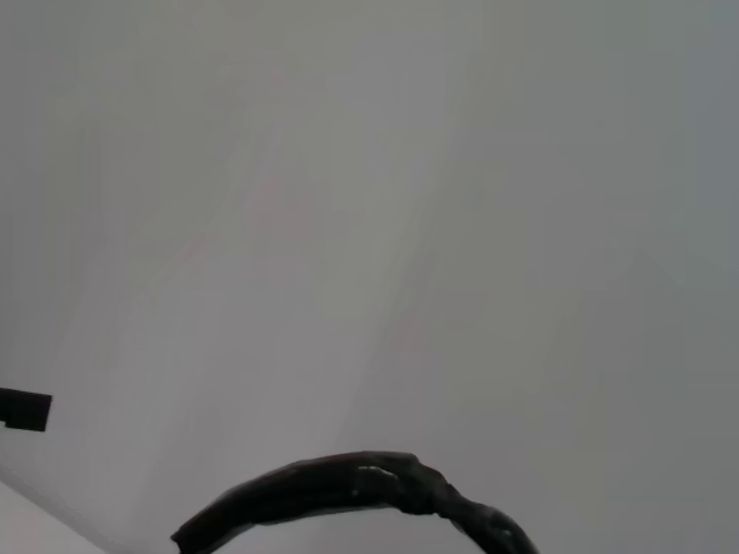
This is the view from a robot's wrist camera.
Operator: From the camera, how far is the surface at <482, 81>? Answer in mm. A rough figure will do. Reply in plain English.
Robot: About 472 mm from the camera.
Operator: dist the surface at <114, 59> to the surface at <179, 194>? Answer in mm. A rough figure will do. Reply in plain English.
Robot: Roughly 141 mm.
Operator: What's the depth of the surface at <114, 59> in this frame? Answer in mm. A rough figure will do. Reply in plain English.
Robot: The surface at <114, 59> sits about 638 mm away.
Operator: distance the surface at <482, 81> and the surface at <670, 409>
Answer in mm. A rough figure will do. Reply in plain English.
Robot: I'd say 222 mm.
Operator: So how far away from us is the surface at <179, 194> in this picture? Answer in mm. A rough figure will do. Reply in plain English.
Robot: Close to 592 mm.
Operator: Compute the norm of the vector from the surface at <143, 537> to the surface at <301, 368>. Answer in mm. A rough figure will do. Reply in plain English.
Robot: Roughly 194 mm in a straight line.
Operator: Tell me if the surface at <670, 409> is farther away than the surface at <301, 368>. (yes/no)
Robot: No.
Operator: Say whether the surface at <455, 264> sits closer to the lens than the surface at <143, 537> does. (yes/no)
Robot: Yes.
